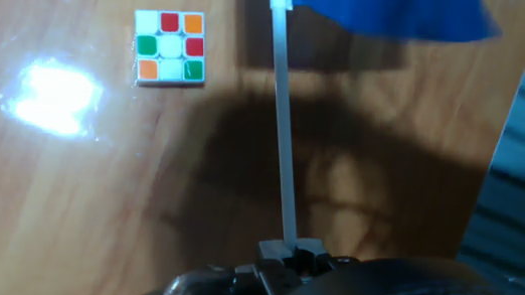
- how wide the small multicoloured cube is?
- My estimate is 5.4 cm.
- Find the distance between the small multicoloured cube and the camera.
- 36.2 cm.
